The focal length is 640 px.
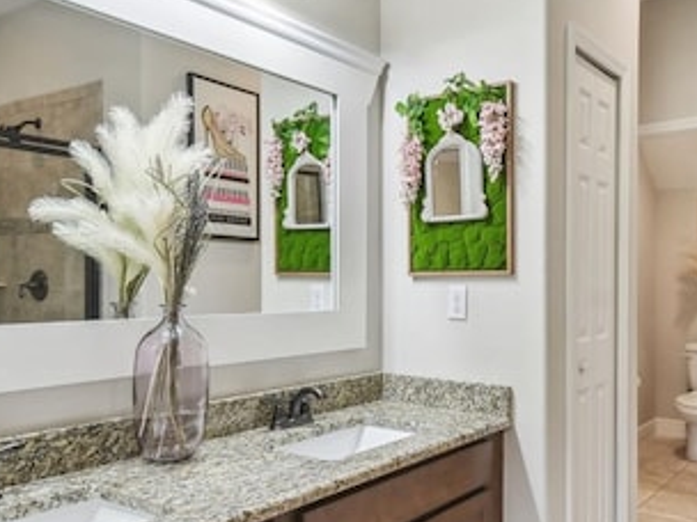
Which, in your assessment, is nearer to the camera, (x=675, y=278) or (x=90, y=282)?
(x=90, y=282)

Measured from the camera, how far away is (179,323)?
1739mm

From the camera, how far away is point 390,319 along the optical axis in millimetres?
2449

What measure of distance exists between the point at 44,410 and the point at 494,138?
147 cm

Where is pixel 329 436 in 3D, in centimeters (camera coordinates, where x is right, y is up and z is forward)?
(-5, -56, 206)

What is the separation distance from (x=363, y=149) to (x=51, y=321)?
3.93 feet

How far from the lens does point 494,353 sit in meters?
2.13

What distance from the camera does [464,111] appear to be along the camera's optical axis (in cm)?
221

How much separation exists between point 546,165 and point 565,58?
42 centimetres

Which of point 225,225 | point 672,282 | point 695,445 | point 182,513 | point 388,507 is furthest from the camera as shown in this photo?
point 672,282

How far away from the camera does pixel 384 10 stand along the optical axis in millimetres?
2526

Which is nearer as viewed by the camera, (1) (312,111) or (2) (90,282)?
(2) (90,282)

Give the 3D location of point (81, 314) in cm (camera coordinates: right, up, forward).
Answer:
(-63, -14, 174)

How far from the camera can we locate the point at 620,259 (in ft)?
8.30

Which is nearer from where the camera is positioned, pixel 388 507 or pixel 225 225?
pixel 388 507

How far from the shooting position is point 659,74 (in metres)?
3.43

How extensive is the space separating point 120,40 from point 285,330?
94 centimetres

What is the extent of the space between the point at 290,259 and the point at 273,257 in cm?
6

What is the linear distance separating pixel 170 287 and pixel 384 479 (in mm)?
714

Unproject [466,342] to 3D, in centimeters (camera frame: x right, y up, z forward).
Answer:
(42, -29, 221)

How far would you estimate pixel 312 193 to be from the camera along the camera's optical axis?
7.51 ft

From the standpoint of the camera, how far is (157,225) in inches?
65.1

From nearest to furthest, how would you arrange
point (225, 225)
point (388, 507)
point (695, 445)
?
point (388, 507) < point (225, 225) < point (695, 445)
